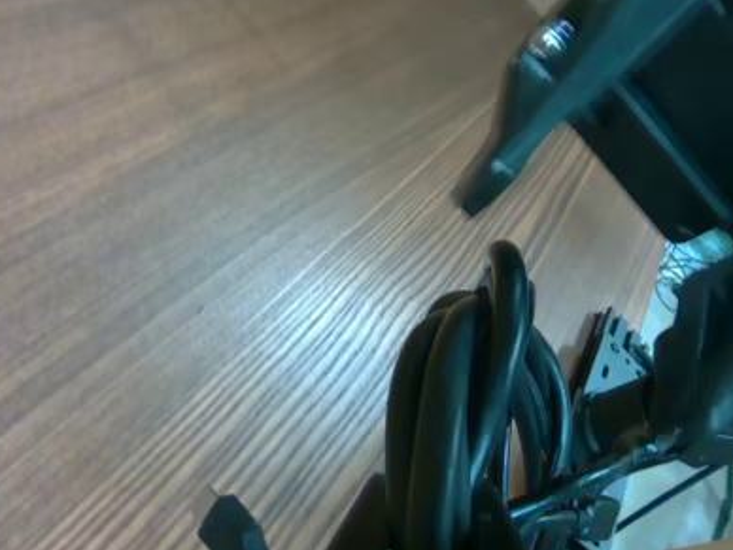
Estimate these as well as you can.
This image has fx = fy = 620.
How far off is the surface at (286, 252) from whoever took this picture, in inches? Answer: 16.8 inches.
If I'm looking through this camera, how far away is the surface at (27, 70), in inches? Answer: 15.3 inches.
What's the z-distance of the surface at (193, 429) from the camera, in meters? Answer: 0.341 meters.
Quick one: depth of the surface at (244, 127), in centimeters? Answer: 45.9 centimeters.
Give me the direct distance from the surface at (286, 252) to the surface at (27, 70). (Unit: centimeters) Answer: 18.5 centimeters.
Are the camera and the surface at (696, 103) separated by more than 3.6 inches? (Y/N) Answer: Y.
